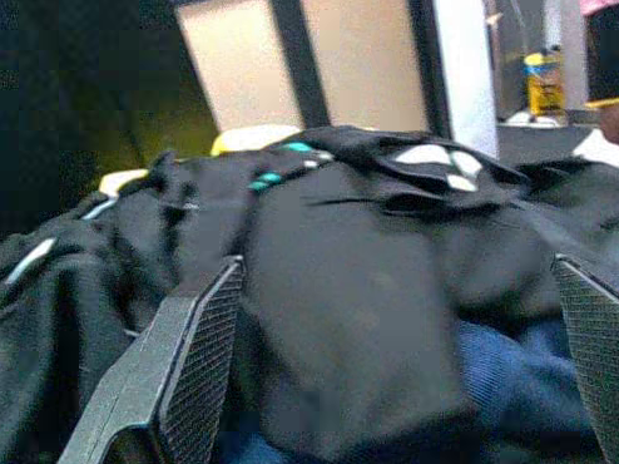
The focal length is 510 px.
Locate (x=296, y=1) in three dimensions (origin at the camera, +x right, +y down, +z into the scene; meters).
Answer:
(-0.024, -0.410, 0.886)

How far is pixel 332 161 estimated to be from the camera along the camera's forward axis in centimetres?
25.9

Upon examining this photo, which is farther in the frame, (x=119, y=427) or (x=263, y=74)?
(x=263, y=74)

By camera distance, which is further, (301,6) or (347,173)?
(301,6)

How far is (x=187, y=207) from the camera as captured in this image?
0.22 m

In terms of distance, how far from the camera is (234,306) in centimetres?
10.8

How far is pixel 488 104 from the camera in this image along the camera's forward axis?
122.0 centimetres

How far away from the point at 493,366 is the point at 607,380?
0.216 ft

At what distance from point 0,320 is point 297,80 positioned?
2.580 feet

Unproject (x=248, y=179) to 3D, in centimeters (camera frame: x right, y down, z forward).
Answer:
(-2.8, -2.5, 24.0)

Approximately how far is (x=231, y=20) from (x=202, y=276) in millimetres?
822

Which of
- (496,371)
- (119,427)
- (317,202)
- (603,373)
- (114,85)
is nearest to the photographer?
(119,427)

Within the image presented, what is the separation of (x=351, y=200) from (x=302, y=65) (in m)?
0.75

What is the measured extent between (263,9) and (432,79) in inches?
16.75

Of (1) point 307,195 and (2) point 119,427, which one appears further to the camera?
(1) point 307,195

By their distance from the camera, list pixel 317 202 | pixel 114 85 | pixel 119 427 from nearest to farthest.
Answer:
pixel 119 427 → pixel 317 202 → pixel 114 85

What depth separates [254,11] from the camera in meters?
0.85

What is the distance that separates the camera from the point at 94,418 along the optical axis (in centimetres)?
7.1

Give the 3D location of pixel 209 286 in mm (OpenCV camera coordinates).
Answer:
(-18, 10, 96)

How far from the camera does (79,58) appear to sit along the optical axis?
435 mm

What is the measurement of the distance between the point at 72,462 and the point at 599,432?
8.7cm

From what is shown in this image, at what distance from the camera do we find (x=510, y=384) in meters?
0.15

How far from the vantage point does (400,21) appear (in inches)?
40.26
